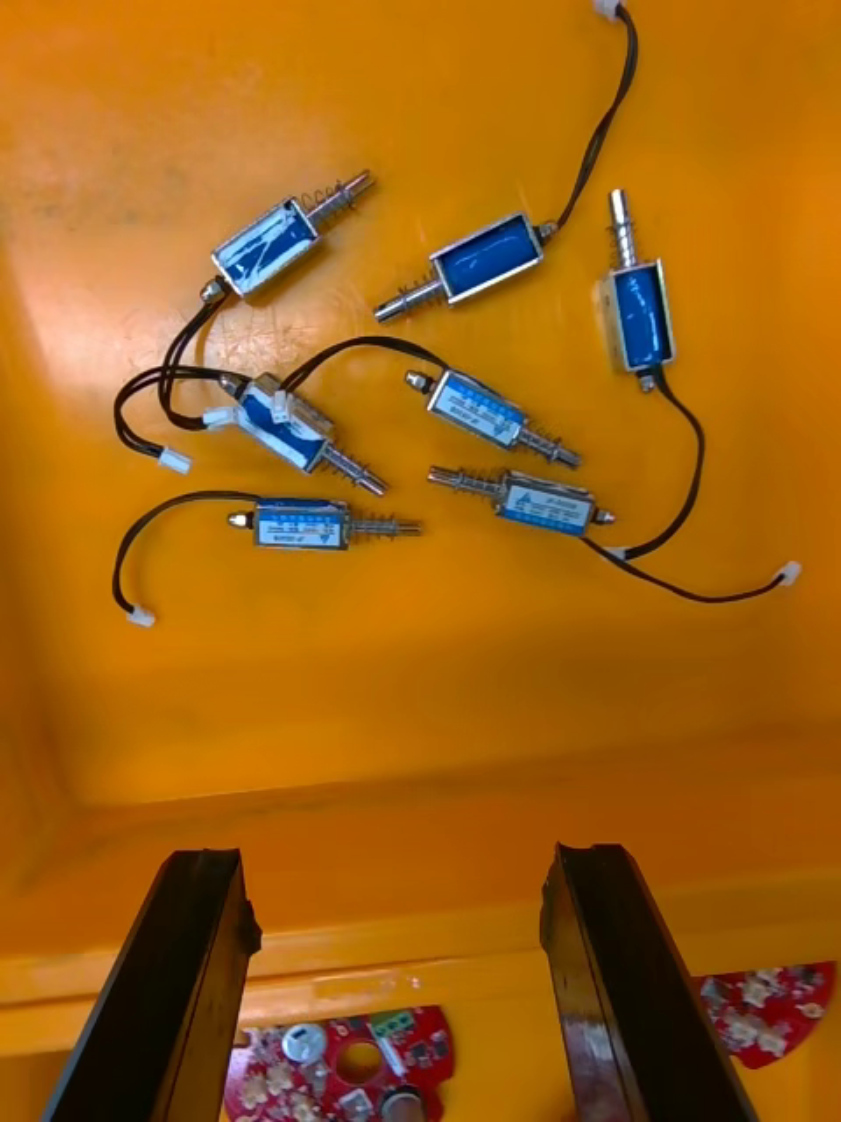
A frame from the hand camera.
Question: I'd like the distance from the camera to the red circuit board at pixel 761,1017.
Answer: about 25.6cm

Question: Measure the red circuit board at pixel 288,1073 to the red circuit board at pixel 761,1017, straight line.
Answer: about 18.2cm

